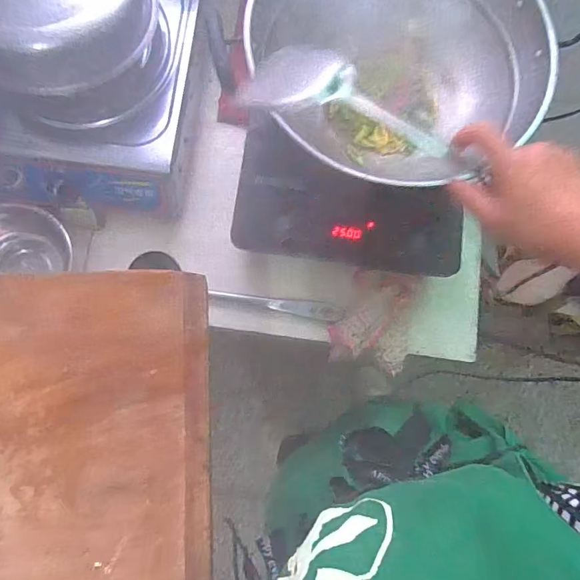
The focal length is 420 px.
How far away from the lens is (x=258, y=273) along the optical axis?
0.626 m

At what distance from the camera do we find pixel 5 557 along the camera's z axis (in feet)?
0.881

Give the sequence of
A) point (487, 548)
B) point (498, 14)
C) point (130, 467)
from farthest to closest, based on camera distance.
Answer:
point (498, 14)
point (130, 467)
point (487, 548)

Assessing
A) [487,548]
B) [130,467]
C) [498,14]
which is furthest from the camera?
[498,14]

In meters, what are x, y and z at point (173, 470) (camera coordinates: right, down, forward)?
(-0.080, 0.124, 0.290)

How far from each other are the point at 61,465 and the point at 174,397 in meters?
0.084

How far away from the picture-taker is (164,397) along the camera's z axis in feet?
0.976

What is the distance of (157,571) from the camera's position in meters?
0.278

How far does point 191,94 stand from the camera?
623 mm

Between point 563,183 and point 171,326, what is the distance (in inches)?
11.79

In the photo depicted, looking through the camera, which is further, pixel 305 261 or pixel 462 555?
pixel 305 261

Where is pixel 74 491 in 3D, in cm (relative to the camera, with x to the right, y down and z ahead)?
(-14.4, 13.4, 28.2)

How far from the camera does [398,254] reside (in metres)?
0.598

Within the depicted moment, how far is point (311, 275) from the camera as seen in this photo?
24.42 inches

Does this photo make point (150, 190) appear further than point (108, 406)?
Yes

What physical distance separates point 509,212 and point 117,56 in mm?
509

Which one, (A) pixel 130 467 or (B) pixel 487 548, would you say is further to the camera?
(A) pixel 130 467

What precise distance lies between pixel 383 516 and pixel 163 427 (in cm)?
15.7

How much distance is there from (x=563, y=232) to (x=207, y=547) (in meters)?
0.328

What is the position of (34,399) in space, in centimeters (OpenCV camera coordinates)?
(-17.4, 7.4, 28.9)

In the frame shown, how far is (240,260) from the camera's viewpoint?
25.14 inches

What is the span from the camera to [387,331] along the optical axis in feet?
2.003

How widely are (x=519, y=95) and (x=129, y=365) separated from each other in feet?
1.850
